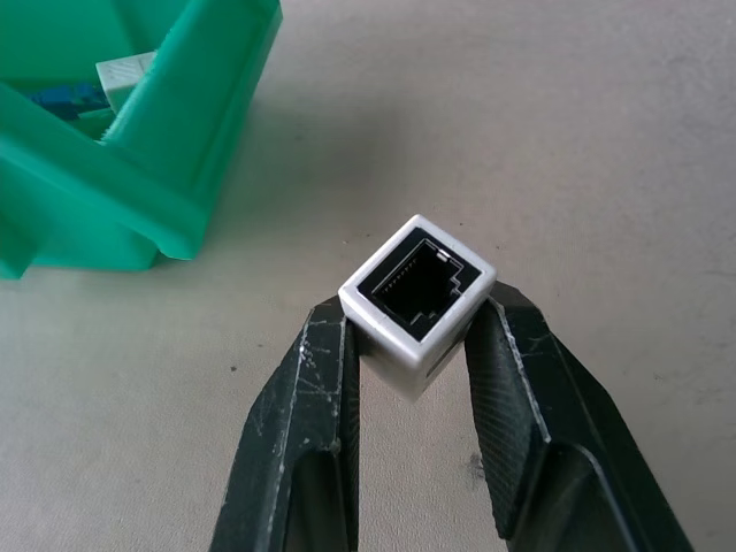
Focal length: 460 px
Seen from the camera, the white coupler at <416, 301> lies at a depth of 0.083 metres.
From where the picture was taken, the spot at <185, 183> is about 0.107 metres away.
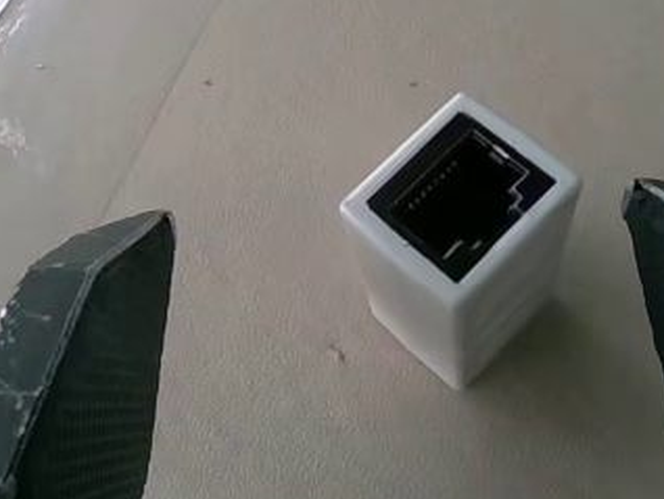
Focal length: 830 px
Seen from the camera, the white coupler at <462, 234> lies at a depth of 0.100 metres.
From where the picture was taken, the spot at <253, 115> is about 0.147 metres away.
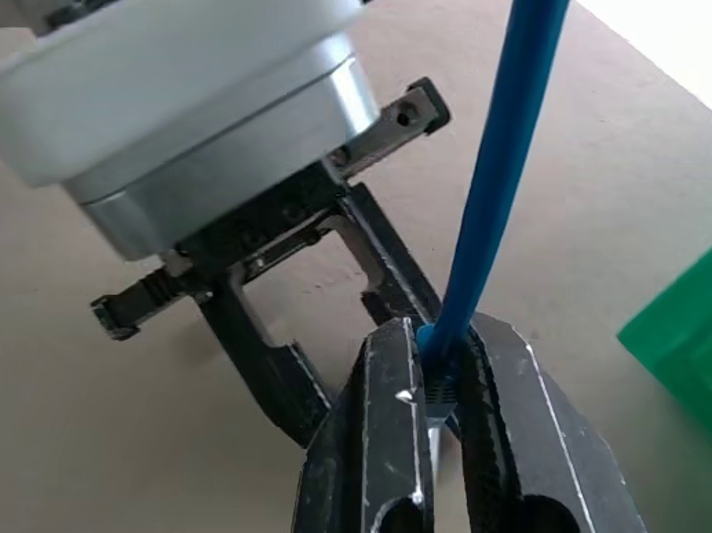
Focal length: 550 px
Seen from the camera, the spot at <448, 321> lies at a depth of 0.081 metres.
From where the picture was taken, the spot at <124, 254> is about 0.086 metres away.
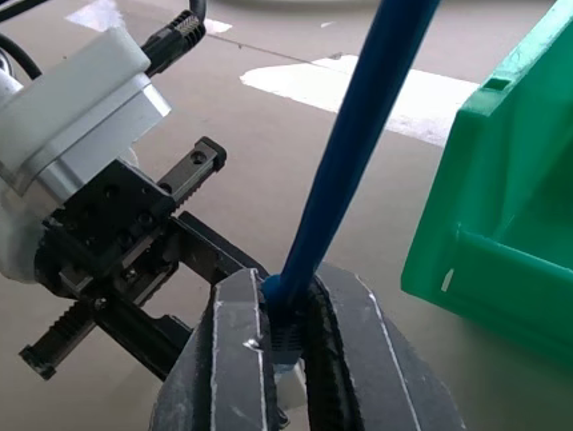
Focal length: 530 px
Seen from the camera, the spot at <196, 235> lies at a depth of 0.194 metres.
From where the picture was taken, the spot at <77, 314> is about 0.180 metres away.
